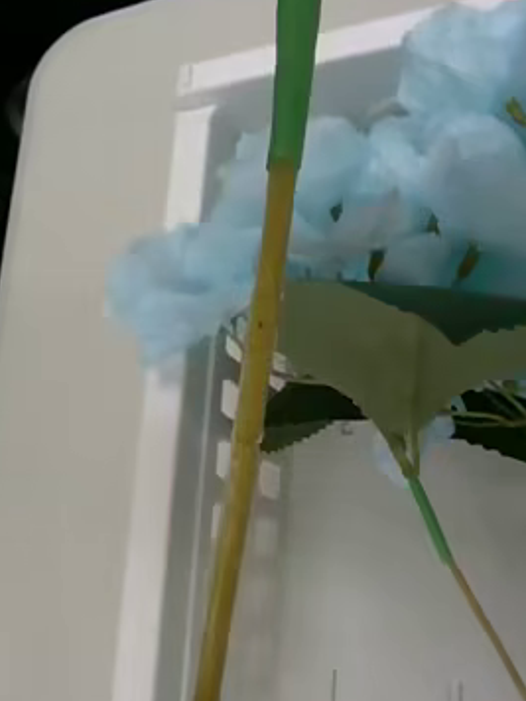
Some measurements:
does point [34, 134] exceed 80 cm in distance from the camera no
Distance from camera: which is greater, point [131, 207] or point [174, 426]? I'd go with point [131, 207].
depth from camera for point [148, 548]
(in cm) 27.0 cm or so.
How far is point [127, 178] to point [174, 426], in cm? Just about 24.2 cm.
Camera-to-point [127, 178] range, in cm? That's 47.6 cm.
